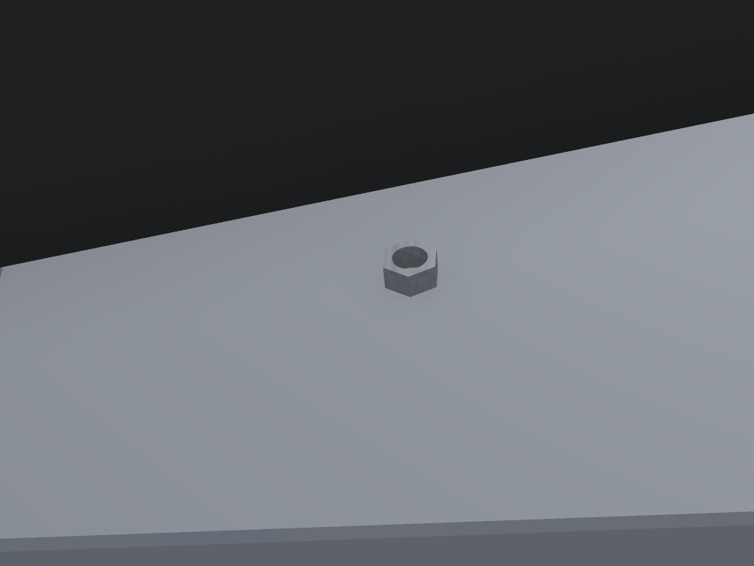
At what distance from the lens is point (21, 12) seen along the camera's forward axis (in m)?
0.415

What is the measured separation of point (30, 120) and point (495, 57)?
11.8cm

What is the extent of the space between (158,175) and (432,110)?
0.072m

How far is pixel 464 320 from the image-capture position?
1.405 ft

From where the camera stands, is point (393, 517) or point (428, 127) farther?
point (428, 127)

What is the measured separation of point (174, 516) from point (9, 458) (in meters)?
0.045

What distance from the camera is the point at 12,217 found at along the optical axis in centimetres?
44.9

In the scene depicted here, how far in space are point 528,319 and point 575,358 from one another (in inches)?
0.71

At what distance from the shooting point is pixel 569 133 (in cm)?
47.4

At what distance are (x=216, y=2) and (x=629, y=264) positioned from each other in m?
0.119

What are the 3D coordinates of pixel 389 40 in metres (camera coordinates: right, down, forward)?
(0.003, -0.060, 0.443)

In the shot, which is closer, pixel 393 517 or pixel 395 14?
pixel 393 517

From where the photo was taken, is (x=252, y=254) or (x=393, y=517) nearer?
(x=393, y=517)

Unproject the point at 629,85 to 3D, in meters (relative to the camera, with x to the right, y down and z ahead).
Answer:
(0.067, -0.052, 0.468)

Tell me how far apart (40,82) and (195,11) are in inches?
1.62

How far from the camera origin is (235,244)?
0.458m

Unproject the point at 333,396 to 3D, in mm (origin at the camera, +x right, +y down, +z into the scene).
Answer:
(-10, 26, 411)

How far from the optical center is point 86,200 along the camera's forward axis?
45.1cm

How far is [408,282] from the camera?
0.433m

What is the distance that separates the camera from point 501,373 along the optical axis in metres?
0.413

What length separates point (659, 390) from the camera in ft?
1.326
